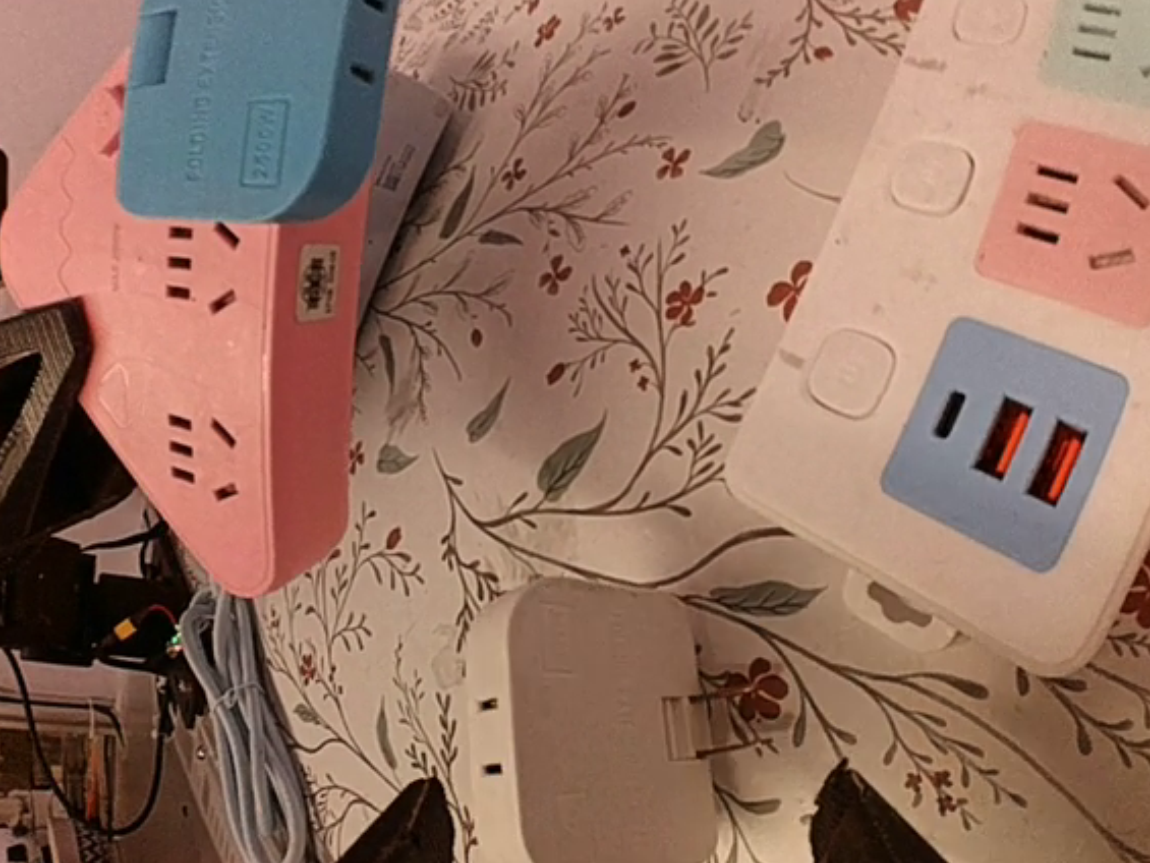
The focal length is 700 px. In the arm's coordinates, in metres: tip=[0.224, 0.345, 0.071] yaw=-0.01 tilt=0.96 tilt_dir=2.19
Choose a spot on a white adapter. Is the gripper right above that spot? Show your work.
White adapter: at (591, 735)
Spot straight below the gripper: (816, 754)
Error right in the image ~ -0.018 m
Error up in the image ~ 0.010 m
Image right, in the arm's axes = (cos(yaw), sin(yaw)) = (cos(-0.01), sin(-0.01)) = (1.000, -0.010)
Image up, in the arm's axes = (-sin(yaw), cos(yaw)) = (0.010, 1.000)
Move = error right * image right + error up * image up = -0.018 * (1.000, -0.010) + 0.010 * (0.010, 1.000) = (-0.018, 0.010) m
Target = tip + move = (0.224, 0.345) + (-0.018, 0.010) = (0.206, 0.355) m
Distance to move = sqrt((-0.018)**2 + 0.010**2) = 0.021 m
Lined up (within 0.02 m)? 0.021 >= 0.02, so no
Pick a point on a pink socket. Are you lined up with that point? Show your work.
Pink socket: at (204, 359)
Spot straight below the gripper: (816, 754)
Error right in the image ~ -0.072 m
Error up in the image ~ 0.080 m
Image right, in the arm's axes = (cos(yaw), sin(yaw)) = (cos(-0.01), sin(-0.01)) = (1.000, -0.010)
Image up, in the arm's axes = (-sin(yaw), cos(yaw)) = (0.010, 1.000)
Move = error right * image right + error up * image up = -0.072 * (1.000, -0.010) + 0.080 * (0.010, 1.000) = (-0.071, 0.081) m
Target = tip + move = (0.224, 0.345) + (-0.071, 0.081) = (0.153, 0.426) m
Distance to move = sqrt((-0.071)**2 + 0.081**2) = 0.108 m
Lined up (within 0.02 m)? 0.108 >= 0.02, so no
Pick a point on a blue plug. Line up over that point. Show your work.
Blue plug: at (265, 84)
Spot straight below the gripper: (816, 754)
Error right in the image ~ -0.019 m
Error up in the image ~ 0.107 m
Image right, in the arm's axes = (cos(yaw), sin(yaw)) = (cos(-0.01), sin(-0.01)) = (1.000, -0.010)
Image up, in the arm's axes = (-sin(yaw), cos(yaw)) = (0.010, 1.000)
Move = error right * image right + error up * image up = -0.019 * (1.000, -0.010) + 0.107 * (0.010, 1.000) = (-0.018, 0.107) m
Target = tip + move = (0.224, 0.345) + (-0.018, 0.107) = (0.206, 0.452) m
Distance to move = sqrt((-0.018)**2 + 0.107**2) = 0.109 m
Lined up already (within 0.02 m)? 0.109 >= 0.02, so no
